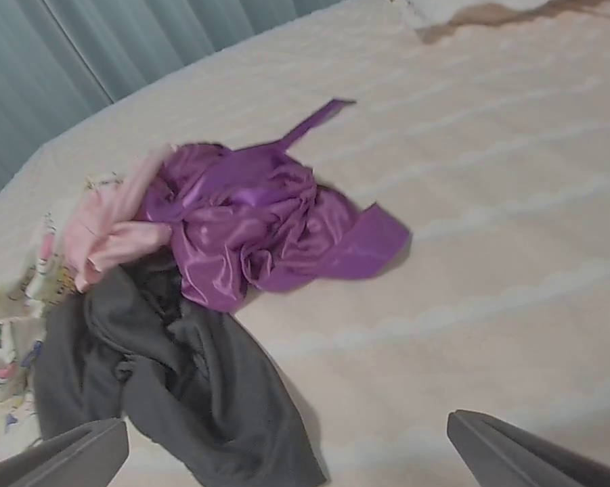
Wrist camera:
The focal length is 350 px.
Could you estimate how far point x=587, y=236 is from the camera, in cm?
22

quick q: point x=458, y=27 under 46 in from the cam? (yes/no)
Yes.

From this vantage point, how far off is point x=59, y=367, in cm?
26

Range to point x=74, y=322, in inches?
11

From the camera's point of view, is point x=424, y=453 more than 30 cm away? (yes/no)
No.

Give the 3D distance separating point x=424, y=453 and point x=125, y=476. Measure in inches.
8

